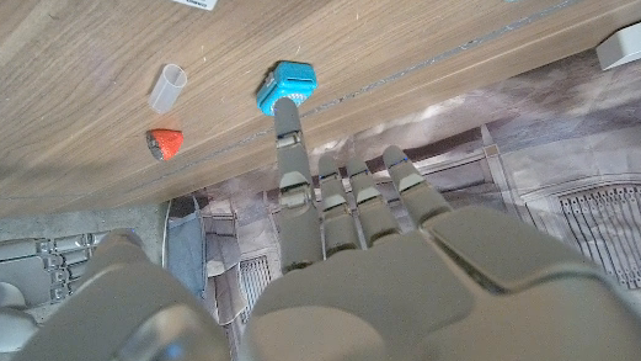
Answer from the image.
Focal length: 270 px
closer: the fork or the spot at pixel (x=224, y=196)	Not in frame
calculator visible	Nope
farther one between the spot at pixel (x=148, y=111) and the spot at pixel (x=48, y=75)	The spot at pixel (x=148, y=111)
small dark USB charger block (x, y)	Not in this picture
